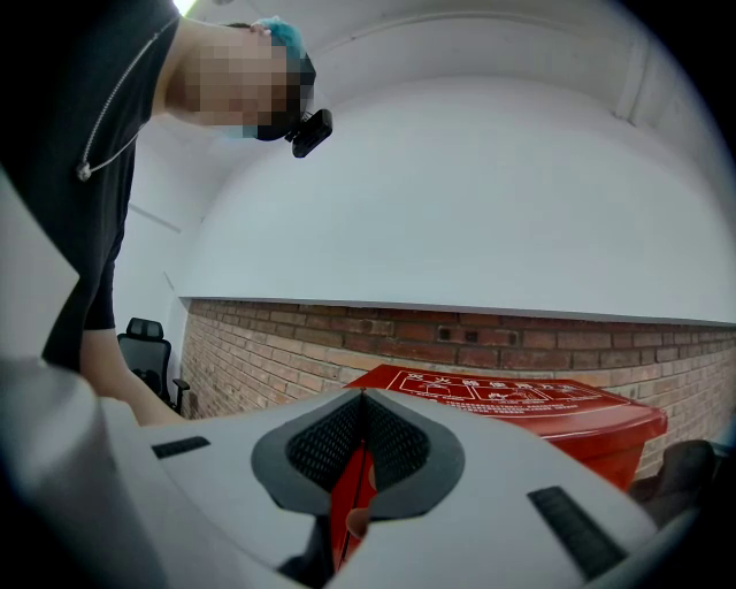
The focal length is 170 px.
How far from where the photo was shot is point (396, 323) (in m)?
0.525

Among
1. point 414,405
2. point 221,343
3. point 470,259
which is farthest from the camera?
point 221,343

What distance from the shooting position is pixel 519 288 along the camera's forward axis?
0.298 metres

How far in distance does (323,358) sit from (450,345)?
424 mm

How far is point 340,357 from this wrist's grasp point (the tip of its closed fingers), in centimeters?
49.5

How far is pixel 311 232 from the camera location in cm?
55.9

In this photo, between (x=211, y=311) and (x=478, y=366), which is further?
(x=211, y=311)

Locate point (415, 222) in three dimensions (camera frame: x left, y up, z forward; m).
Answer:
(-0.124, 0.188, 0.422)

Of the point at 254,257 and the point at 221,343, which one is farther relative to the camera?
the point at 221,343

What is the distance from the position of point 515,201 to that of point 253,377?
1.228m

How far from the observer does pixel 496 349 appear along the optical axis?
398 mm

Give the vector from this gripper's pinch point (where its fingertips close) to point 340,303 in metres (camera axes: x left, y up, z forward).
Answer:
(0.066, 0.031, 0.360)

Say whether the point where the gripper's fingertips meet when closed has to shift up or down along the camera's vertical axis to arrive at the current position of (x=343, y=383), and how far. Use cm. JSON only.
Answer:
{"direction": "down", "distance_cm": 24.3}

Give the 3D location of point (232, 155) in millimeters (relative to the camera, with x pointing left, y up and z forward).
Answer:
(1795, 1853, 1580)

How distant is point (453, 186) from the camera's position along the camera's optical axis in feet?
1.322

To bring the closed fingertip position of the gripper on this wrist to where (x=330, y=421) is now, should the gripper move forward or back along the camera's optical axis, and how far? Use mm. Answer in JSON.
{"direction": "back", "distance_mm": 30}

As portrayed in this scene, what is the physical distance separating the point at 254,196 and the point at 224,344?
94.7 cm

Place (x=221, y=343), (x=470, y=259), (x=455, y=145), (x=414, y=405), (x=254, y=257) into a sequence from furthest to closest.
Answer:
(x=221, y=343) → (x=254, y=257) → (x=455, y=145) → (x=470, y=259) → (x=414, y=405)

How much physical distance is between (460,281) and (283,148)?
1.334 metres

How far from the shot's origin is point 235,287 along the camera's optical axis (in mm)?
696

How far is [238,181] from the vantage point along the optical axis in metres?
1.100

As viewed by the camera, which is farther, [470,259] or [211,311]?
[211,311]

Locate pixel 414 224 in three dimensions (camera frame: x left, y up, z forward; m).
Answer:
(-0.120, 0.181, 0.421)

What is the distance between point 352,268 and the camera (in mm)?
462

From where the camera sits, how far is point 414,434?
6.5cm

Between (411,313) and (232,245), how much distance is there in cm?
98.9

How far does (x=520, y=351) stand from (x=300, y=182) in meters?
1.020
